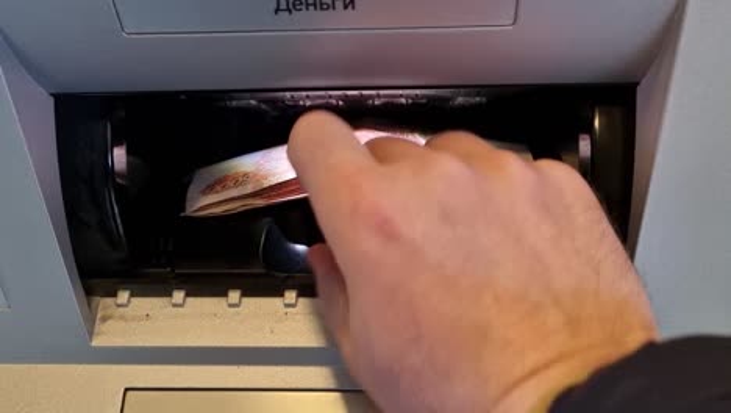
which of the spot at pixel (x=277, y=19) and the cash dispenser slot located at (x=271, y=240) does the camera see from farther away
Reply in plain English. the cash dispenser slot located at (x=271, y=240)
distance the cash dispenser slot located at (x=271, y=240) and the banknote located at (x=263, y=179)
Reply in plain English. About 3.6 centimetres apart.
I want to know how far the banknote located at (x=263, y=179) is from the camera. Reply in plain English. Looks like 70.2 centimetres.
